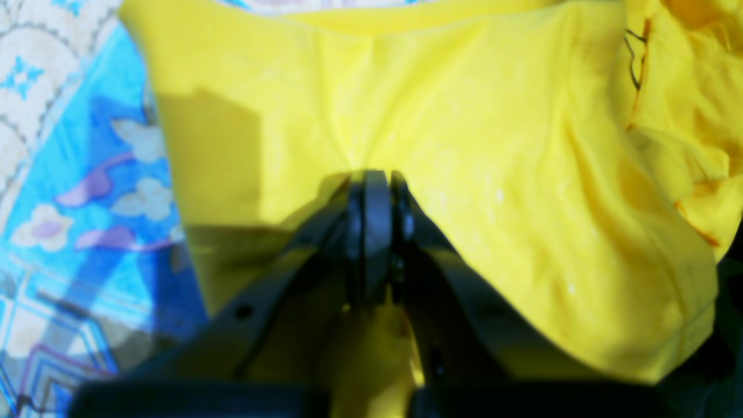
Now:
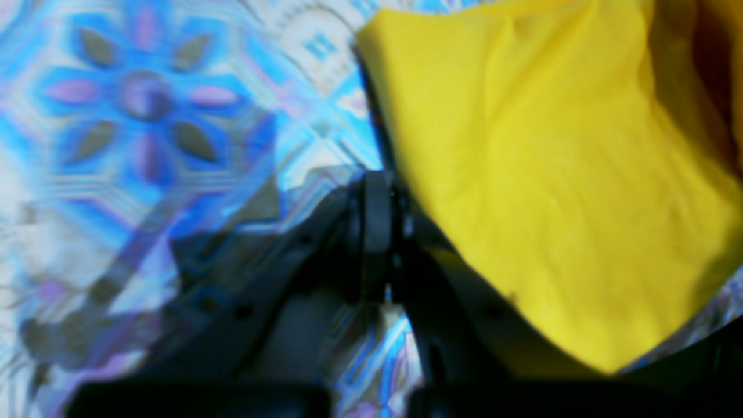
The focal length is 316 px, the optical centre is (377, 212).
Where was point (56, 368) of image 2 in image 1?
out of view
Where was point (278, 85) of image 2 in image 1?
out of view
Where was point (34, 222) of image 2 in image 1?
out of view
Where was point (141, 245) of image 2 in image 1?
out of view
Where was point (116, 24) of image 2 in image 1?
out of view
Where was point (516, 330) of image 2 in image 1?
on the gripper
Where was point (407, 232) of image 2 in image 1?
on the gripper
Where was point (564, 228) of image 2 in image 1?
hidden
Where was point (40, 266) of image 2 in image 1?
out of view
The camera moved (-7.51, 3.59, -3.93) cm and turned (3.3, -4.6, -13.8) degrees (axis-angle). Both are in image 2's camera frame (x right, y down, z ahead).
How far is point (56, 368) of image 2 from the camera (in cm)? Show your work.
Match in image 1: out of view, so can't triangulate
Estimated depth ~ 10.6 cm
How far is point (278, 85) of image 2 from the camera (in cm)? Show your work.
Match in image 1: out of view, so can't triangulate
Estimated depth ~ 12.7 cm
